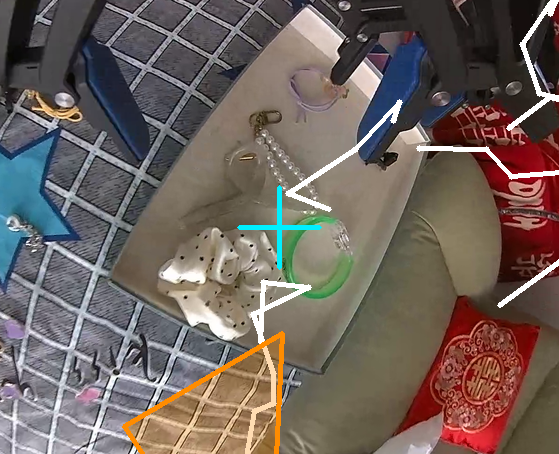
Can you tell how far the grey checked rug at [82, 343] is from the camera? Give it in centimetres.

17.9

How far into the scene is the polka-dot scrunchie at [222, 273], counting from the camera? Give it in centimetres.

18.7

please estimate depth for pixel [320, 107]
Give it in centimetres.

26.4

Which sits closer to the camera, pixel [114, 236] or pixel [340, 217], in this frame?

pixel [114, 236]

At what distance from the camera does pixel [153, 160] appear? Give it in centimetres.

19.8

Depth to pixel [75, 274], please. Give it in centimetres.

17.6

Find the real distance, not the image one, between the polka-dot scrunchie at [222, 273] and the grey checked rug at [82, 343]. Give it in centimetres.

13.7

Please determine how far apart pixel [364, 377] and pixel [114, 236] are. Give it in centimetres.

47.8

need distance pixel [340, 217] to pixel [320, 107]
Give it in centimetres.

11.1

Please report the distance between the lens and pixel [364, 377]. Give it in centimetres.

46.4

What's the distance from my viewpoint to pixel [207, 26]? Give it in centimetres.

20.9

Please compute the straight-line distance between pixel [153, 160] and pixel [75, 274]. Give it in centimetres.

10.8

